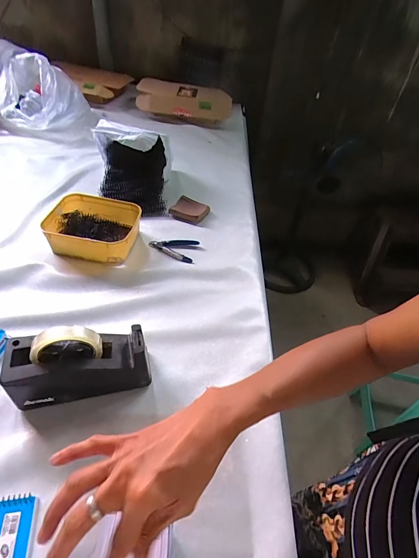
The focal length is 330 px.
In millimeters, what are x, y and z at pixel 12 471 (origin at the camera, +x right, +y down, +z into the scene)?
(-267, 261, 446)

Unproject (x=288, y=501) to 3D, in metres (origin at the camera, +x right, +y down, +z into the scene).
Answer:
(0.109, 0.307, 0.454)

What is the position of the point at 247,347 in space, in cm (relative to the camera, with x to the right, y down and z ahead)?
(7.2, 12.9, 61.5)

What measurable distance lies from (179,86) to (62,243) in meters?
1.067

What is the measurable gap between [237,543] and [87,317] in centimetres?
44.0

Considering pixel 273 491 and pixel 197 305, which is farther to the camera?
pixel 197 305

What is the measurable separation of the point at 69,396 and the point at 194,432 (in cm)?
32.6

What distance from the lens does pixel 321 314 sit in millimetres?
1835

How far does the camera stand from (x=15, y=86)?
1.254 metres

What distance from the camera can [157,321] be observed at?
25.30 inches

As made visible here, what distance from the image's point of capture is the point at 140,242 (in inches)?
32.63

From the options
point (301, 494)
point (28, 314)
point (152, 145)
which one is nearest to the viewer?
point (301, 494)

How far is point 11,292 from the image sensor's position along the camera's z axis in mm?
661

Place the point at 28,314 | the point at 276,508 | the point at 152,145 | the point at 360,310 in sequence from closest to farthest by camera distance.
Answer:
the point at 276,508
the point at 28,314
the point at 152,145
the point at 360,310

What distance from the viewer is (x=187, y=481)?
0.245 m

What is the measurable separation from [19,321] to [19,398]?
178 mm

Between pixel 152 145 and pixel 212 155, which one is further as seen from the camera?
pixel 212 155

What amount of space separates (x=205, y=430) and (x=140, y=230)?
0.658 metres

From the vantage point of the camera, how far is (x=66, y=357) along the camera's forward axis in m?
0.472

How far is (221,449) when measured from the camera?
26.1cm

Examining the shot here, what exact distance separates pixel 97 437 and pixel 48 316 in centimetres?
41.4

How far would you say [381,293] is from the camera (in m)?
1.858

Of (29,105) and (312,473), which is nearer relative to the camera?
(29,105)
